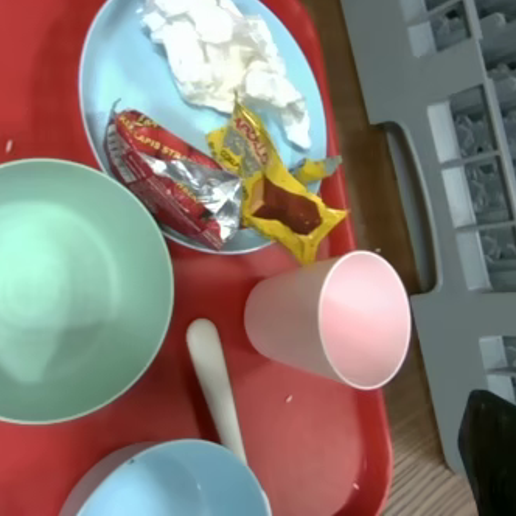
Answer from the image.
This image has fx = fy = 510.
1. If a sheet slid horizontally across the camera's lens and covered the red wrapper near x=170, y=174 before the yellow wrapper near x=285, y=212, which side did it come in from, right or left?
Left
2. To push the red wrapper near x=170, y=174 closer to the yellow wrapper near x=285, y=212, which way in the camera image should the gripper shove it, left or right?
Right
